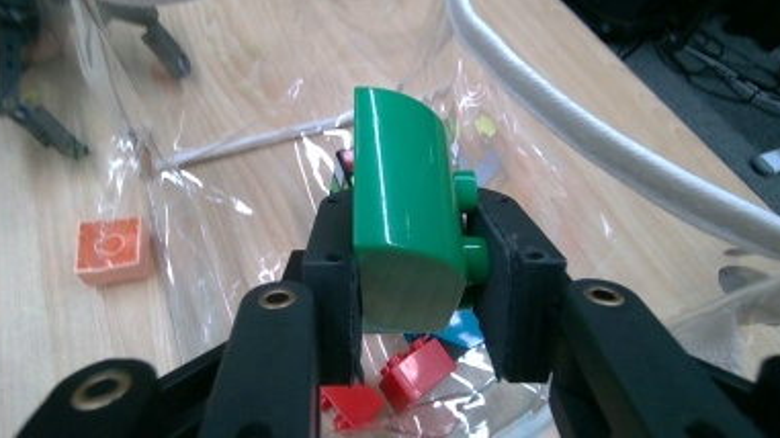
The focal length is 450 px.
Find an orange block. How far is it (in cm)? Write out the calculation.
Location: (111, 238)
Edge pixels: (109, 221), (115, 280)
Size in pixels = sqrt((115 - 109)^2 + (280 - 221)^2) = 59 px
True size ≈ 3.4 cm
Depth = focal length * true size / size in pixels = 450 * 3.4 / 59 = 25.9 cm
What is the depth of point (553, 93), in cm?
10.3
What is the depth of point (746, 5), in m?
1.71
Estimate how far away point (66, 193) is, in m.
0.28
